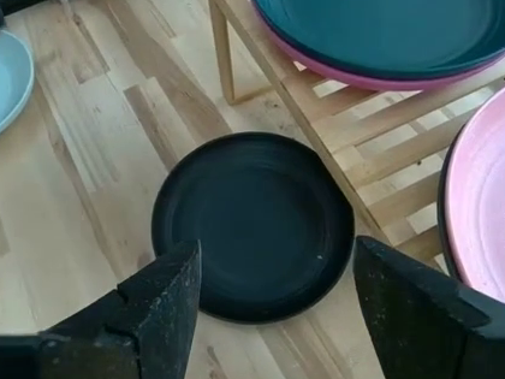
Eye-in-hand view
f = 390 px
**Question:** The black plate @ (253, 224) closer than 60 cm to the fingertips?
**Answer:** Yes

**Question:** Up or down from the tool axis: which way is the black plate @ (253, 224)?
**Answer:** Down

